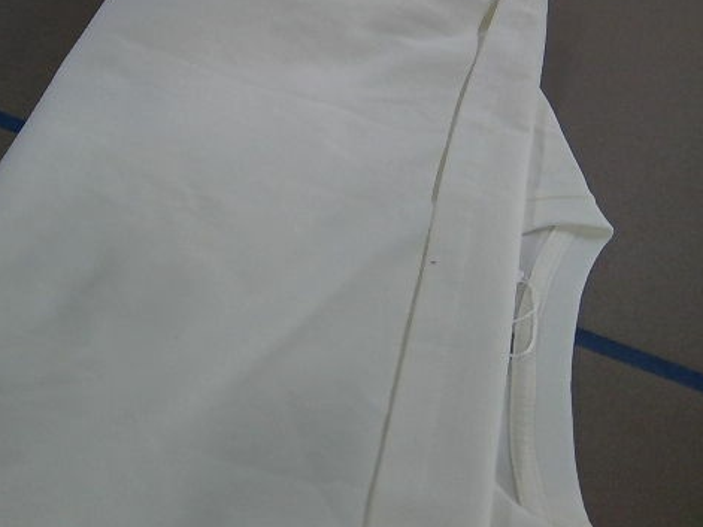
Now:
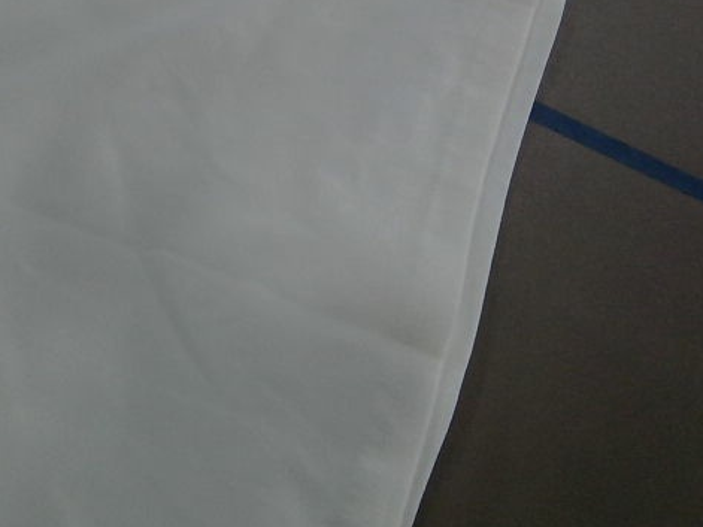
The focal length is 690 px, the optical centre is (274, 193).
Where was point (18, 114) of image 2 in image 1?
[198, 401]
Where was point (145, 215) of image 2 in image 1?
[314, 487]
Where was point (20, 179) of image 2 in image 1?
[206, 462]
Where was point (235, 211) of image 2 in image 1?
[390, 476]
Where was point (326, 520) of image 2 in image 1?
out of view
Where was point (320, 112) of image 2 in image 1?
[446, 375]
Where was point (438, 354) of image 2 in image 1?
out of view
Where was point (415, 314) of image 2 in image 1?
out of view
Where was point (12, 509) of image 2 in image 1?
out of view
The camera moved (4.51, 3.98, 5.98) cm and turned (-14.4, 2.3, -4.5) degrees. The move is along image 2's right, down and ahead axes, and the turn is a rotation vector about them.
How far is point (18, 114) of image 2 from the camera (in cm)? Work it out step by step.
Same point in image 1: (198, 401)
Lens distortion: small
Corrected for the turn = (198, 401) rotated by (14.4, -2.3, 4.5) degrees = (165, 215)
Parallax in x = 165 - 18 = 147 px
Pixels from centre = 165 - 274 = -109 px
Depth = (focal length * move right - pixels from centre * move ahead) / parallax = (690 * 4.51 - (-109) * 5.98) / 147 = (3111.9 - (-651.82)) / 147 = 3763.72 / 147 = 25.6 cm
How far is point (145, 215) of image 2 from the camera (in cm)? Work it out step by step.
Same point in image 1: (314, 487)
Lens distortion: small
Corrected for the turn = (314, 487) rotated by (14.4, -2.3, 4.5) degrees = (269, 299)
Parallax in x = 269 - 145 = 124 px
Pixels from centre = 269 - 274 = -5 px
Depth = (focal length * move right - pixels from centre * move ahead) / parallax = (690 * 4.51 - (-5) * 5.98) / 124 = (3111.9 - (-29.9)) / 124 = 3141.8 / 124 = 25.3 cm
